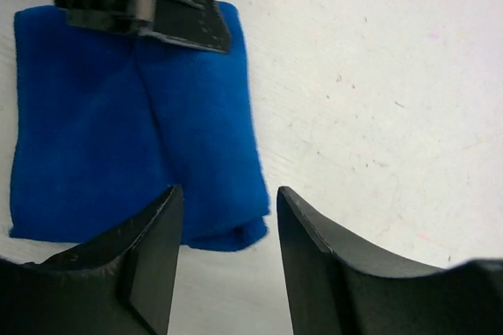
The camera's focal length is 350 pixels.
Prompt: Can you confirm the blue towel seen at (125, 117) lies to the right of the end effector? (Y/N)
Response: N

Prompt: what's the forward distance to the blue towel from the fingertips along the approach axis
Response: 7.3 centimetres

